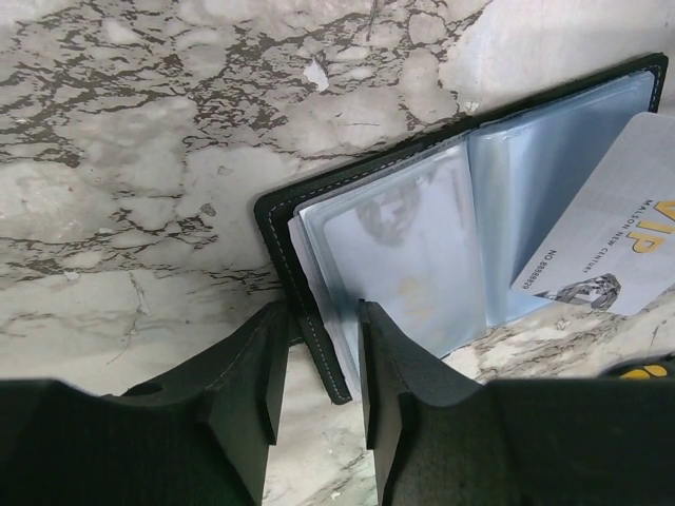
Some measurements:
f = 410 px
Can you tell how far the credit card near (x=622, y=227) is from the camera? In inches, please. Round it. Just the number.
6
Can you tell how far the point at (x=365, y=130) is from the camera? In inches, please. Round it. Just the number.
5
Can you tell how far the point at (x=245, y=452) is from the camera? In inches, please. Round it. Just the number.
3
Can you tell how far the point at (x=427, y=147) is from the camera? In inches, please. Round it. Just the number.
5
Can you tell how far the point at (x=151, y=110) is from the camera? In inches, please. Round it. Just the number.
4
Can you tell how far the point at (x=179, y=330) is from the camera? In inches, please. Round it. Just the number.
6
